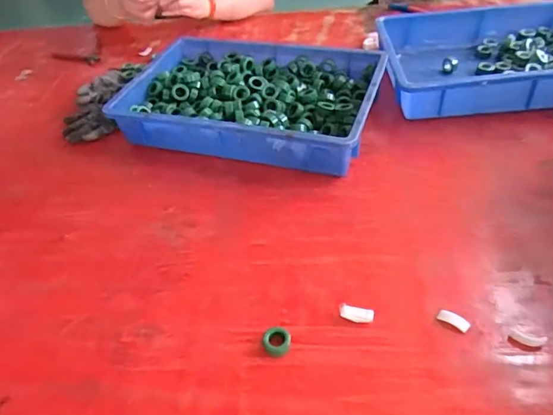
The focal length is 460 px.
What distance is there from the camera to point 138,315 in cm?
56.4

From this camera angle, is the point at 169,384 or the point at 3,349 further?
the point at 3,349

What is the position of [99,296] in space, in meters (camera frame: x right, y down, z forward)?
(-0.229, 0.115, 0.595)

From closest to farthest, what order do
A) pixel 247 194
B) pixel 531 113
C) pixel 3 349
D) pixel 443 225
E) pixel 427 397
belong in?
pixel 427 397 → pixel 3 349 → pixel 443 225 → pixel 247 194 → pixel 531 113

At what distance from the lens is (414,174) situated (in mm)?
731

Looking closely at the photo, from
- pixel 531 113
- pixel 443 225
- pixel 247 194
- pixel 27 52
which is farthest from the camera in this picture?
pixel 27 52

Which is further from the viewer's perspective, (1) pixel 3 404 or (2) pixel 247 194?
(2) pixel 247 194

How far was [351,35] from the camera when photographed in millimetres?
1071

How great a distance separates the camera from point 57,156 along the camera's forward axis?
84.5cm

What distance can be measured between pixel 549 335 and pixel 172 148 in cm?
61.1

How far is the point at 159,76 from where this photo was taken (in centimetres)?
86.2

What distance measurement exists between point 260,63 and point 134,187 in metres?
0.348

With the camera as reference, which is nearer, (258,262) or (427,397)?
(427,397)

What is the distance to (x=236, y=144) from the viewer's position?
0.737 metres

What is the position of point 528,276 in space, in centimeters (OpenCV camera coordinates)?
(30.1, 8.3, 54.9)

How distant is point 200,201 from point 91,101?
388 mm

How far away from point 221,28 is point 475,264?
87.7 cm

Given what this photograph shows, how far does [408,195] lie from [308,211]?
15.0 centimetres

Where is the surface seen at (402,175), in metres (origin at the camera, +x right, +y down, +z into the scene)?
(0.199, -0.050, 0.727)

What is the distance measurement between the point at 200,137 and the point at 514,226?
48.3 centimetres

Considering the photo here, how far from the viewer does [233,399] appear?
477 millimetres

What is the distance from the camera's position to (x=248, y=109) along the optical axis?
0.786m

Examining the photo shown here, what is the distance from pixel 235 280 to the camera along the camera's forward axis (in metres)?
0.601
